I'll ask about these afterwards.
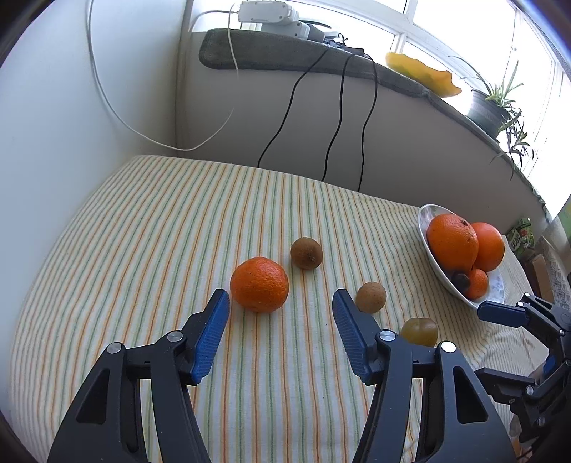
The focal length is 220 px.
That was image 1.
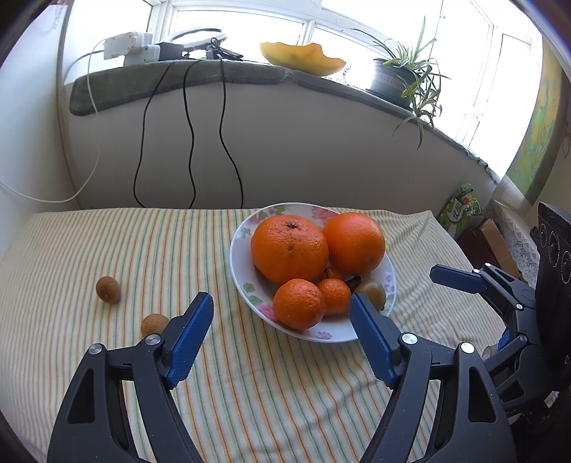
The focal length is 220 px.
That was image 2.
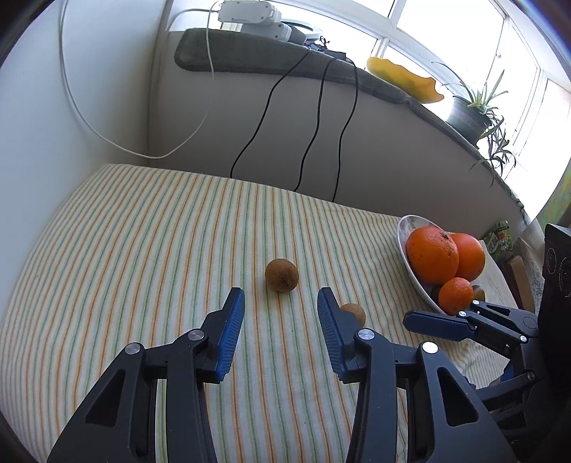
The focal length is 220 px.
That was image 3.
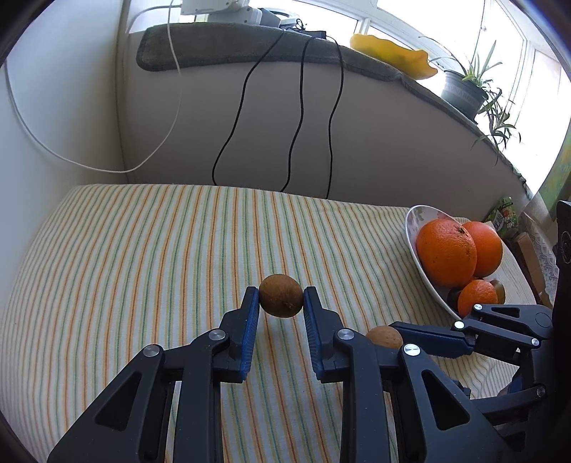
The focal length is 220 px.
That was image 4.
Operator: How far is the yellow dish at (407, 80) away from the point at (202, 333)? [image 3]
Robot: Around 50.2 centimetres
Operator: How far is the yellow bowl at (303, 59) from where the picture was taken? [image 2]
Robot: Around 29.7 centimetres
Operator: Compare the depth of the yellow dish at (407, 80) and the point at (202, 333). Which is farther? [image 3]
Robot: The yellow dish at (407, 80)
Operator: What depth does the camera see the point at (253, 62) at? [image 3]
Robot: Around 27.0 centimetres
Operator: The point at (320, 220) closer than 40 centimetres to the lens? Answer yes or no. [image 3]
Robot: Yes
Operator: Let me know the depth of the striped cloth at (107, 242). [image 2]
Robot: Around 20.2 centimetres
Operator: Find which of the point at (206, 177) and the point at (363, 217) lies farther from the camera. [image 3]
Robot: The point at (363, 217)
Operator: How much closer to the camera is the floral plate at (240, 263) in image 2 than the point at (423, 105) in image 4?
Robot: 10.9 centimetres
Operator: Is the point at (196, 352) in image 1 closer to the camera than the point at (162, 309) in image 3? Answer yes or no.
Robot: Yes
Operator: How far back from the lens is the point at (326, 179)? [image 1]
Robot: Around 44.8 centimetres
